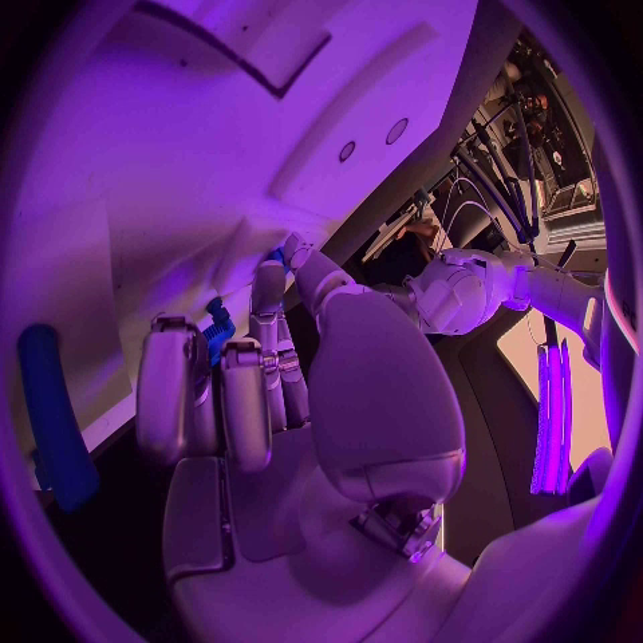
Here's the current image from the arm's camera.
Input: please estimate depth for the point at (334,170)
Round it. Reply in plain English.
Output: Roughly 0.09 meters from the viewpoint.
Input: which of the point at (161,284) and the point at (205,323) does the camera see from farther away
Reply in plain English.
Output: It would be the point at (205,323).
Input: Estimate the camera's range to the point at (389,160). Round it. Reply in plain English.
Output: About 0.13 meters from the camera.
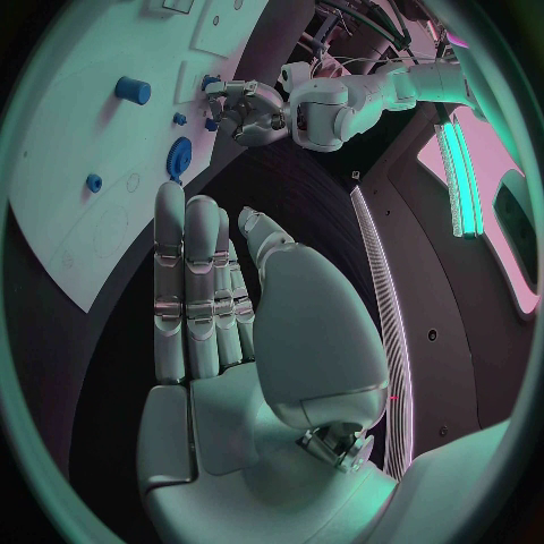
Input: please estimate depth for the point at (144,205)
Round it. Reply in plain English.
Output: Roughly 0.19 meters from the viewpoint.
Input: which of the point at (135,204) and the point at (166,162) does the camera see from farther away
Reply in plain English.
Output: It would be the point at (166,162).
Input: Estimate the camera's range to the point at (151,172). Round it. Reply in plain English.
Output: About 0.17 meters from the camera.
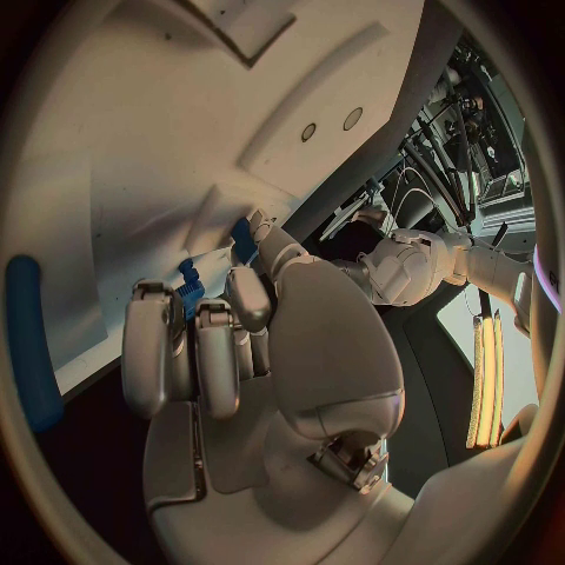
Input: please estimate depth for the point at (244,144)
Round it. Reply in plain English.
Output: Roughly 0.07 meters from the viewpoint.
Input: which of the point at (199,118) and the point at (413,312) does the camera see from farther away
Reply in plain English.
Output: It would be the point at (413,312).
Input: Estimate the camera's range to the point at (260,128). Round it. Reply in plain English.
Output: About 0.07 meters from the camera.
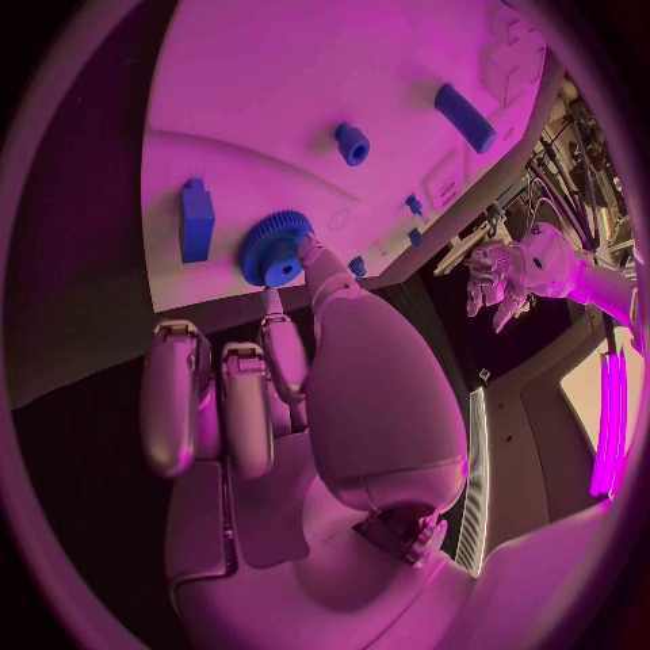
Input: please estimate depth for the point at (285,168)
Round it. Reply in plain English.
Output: Roughly 0.09 meters from the viewpoint.
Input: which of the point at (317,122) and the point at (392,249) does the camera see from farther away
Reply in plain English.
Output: It would be the point at (392,249).
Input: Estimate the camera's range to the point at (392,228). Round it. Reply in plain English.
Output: About 0.22 meters from the camera.
